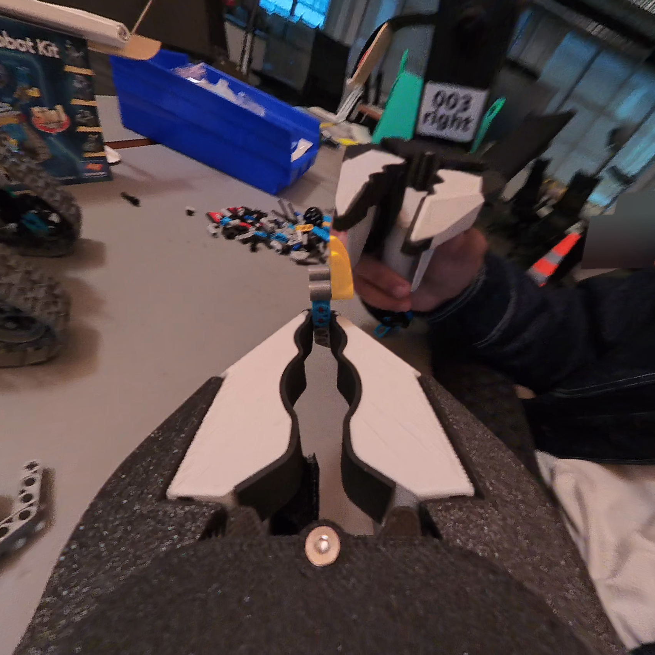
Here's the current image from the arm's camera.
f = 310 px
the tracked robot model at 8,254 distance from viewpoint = 0.174 metres.
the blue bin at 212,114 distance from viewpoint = 0.479 metres.
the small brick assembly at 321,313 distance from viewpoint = 0.121 metres.
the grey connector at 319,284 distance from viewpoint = 0.112 metres.
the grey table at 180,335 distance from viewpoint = 0.250 metres.
